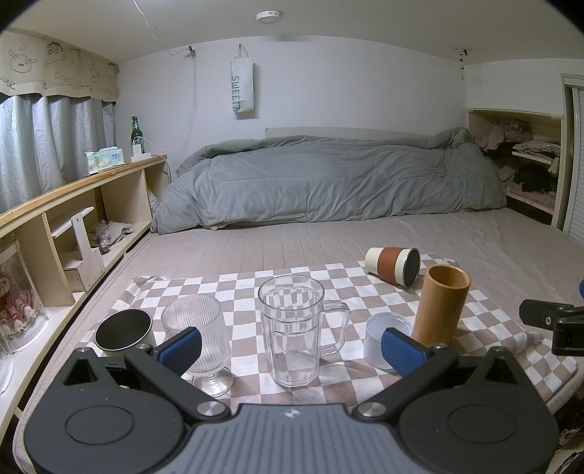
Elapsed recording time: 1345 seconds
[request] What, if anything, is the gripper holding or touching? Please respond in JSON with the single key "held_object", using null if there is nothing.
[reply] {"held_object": null}
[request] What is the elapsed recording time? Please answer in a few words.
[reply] 1345 seconds
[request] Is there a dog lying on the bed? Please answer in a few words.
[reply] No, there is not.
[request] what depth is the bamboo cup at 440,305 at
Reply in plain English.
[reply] The camera is separated from the bamboo cup at 440,305 by 13.0 inches.
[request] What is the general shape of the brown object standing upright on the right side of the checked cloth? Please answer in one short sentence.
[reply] It is roughly cylindrical.
